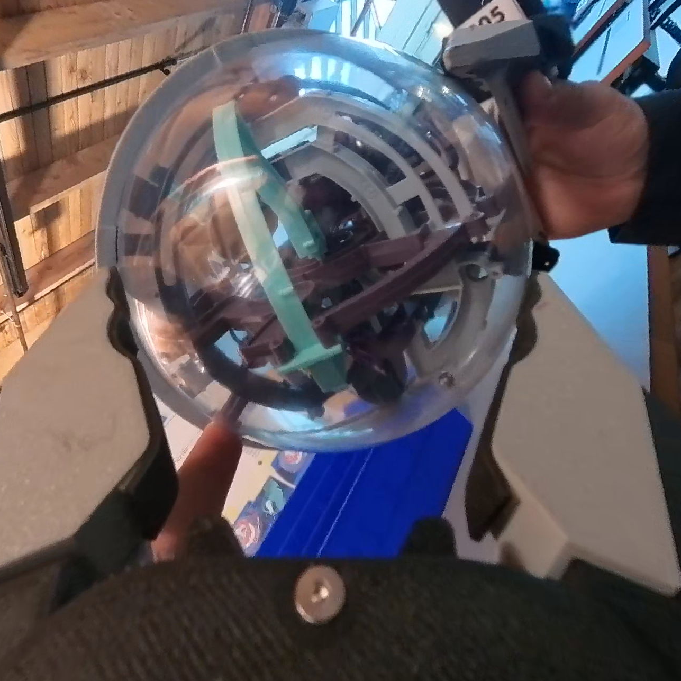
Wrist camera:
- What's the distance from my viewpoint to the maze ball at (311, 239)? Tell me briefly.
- Approximately 11.5 cm.
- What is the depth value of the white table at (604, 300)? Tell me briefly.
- Roughly 47.9 cm.
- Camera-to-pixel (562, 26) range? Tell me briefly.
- Around 17.6 cm.
